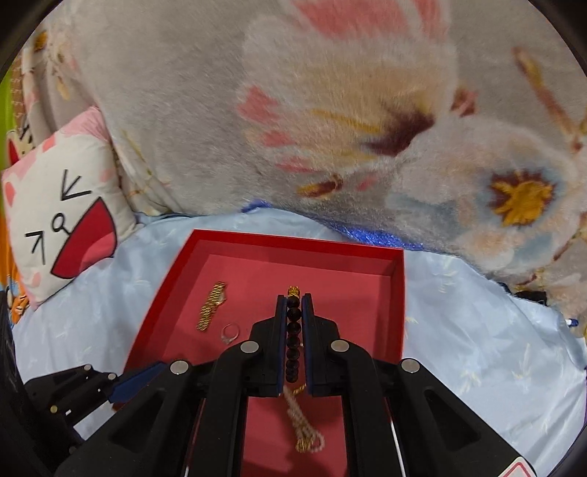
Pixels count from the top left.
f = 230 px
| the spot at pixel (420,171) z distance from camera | 15.6 centimeters |
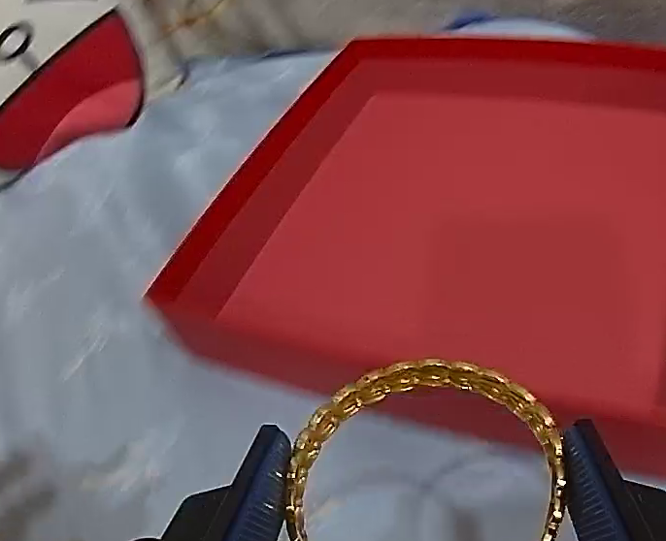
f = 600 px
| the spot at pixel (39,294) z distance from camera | 37.4 centimeters |
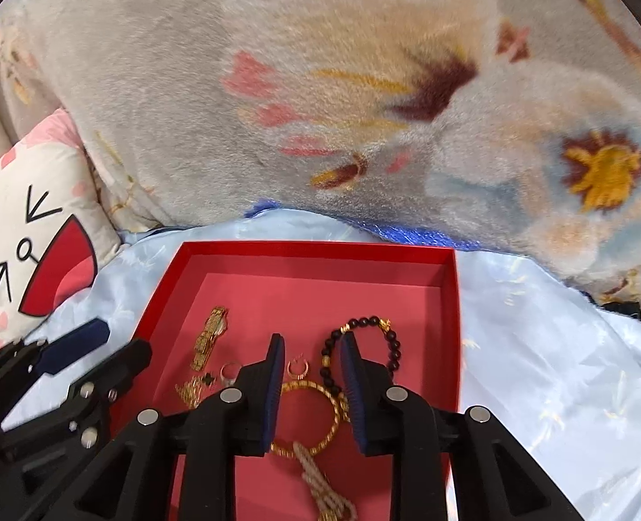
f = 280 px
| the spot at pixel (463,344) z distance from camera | 17.6 centimeters |
